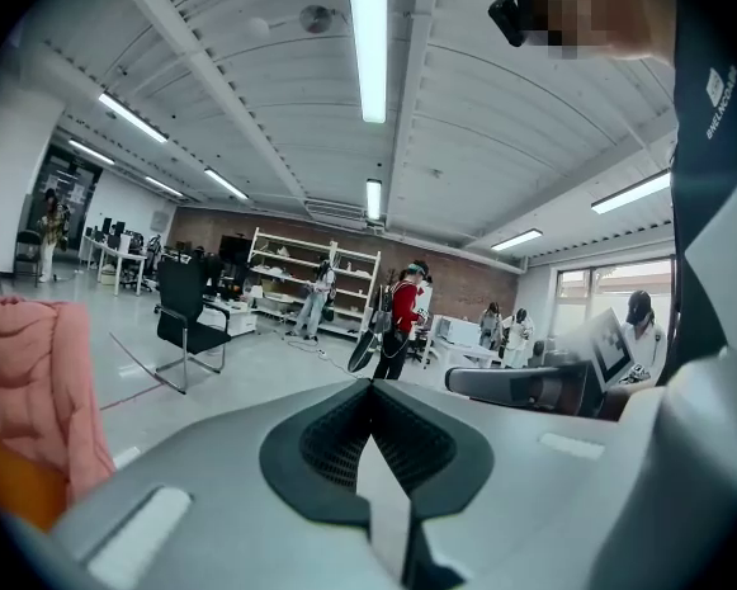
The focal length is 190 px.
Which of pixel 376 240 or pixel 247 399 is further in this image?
pixel 376 240

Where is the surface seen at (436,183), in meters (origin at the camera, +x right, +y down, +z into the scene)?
(0.981, -1.593, 2.404)

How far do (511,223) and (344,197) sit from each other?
9.971 feet

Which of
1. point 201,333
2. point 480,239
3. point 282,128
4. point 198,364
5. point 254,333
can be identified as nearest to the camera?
point 201,333

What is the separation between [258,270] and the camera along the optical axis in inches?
158.41

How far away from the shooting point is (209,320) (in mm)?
1932

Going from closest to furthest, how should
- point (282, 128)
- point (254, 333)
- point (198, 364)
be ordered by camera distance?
point (198, 364)
point (282, 128)
point (254, 333)

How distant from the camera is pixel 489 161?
1.670 m

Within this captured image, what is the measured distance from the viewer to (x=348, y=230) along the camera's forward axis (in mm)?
4373

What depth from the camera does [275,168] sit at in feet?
8.204

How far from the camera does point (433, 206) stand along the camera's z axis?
306.8 centimetres

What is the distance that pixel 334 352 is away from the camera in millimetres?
3106

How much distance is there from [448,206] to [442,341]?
229.9cm

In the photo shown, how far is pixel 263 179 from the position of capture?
10.583ft

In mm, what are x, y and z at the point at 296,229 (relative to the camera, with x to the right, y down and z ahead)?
(-1779, -1616, 4382)

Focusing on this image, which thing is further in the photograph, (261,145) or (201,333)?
(261,145)

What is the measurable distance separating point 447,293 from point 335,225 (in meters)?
3.086

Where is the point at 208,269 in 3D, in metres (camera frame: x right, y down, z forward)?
(-3.009, -0.454, 2.975)

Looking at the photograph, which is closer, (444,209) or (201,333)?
(201,333)

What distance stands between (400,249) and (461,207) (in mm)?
1760

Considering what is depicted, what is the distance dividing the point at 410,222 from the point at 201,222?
19.383 feet

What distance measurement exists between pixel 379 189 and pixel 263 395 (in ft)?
8.856

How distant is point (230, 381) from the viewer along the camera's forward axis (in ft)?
4.902
